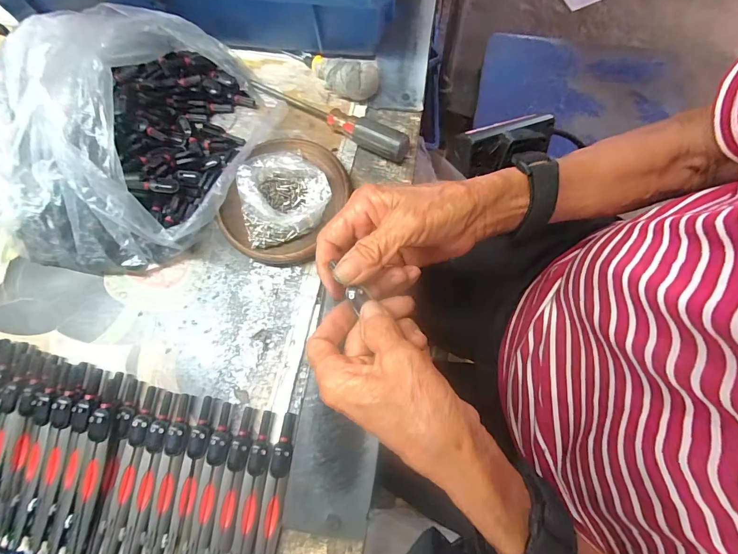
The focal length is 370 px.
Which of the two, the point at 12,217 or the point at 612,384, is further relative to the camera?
the point at 12,217

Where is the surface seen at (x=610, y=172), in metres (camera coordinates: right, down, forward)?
(0.177, -0.076, 0.282)

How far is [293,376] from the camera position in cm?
29.2

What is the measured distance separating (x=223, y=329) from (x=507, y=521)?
241mm

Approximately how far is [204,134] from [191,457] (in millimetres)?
282

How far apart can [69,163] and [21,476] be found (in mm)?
229

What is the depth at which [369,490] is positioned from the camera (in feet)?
0.845

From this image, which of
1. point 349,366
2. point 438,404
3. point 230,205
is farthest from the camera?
point 230,205

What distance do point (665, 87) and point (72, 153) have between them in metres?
1.183

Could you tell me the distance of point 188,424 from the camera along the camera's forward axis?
278mm

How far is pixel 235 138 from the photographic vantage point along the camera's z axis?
356 millimetres

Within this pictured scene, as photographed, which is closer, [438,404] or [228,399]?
[438,404]

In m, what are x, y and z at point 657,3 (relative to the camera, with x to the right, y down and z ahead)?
(0.847, -0.804, 1.147)

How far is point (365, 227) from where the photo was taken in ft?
0.825

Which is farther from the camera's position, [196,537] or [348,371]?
[196,537]

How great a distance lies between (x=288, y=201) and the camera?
0.329m

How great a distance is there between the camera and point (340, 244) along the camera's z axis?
250 millimetres

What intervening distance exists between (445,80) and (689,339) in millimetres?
964

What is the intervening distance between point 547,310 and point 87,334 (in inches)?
15.41

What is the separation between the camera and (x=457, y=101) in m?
1.021

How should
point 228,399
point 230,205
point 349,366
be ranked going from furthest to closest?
point 230,205, point 228,399, point 349,366

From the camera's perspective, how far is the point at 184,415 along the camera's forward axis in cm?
28.2

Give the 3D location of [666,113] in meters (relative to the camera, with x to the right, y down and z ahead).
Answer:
(0.714, -0.392, 0.929)
